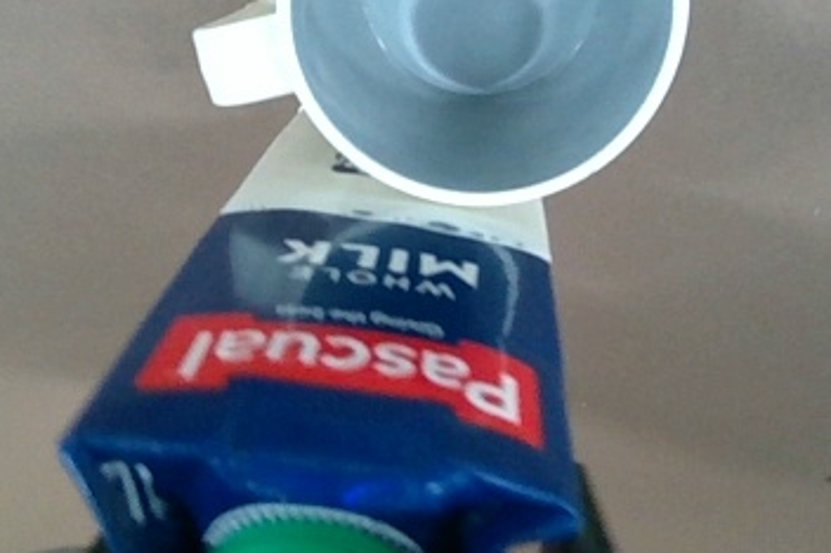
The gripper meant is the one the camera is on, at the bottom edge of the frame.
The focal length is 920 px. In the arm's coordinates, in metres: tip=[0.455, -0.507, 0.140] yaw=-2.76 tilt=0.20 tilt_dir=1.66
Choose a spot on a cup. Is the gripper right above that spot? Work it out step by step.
Cup: at (473, 24)
Spot straight below the gripper: (419, 256)
Error right in the image ~ 0.018 m
Error up in the image ~ 0.076 m
Image right, in the arm's axes = (cos(yaw), sin(yaw)) = (cos(-2.76), sin(-2.76)) = (-0.928, -0.372)
Image up, in the arm's axes = (-sin(yaw), cos(yaw)) = (0.372, -0.928)
Move = error right * image right + error up * image up = 0.018 * (-0.928, -0.372) + 0.076 * (0.372, -0.928) = (0.012, -0.077) m
Goal = tip + move = (0.455, -0.507) + (0.012, -0.077) = (0.467, -0.584) m
Length of the move = sqrt(0.012**2 + (-0.077)**2) = 0.078 m
Lined up (within 0.02 m)? 0.078 >= 0.02, so no
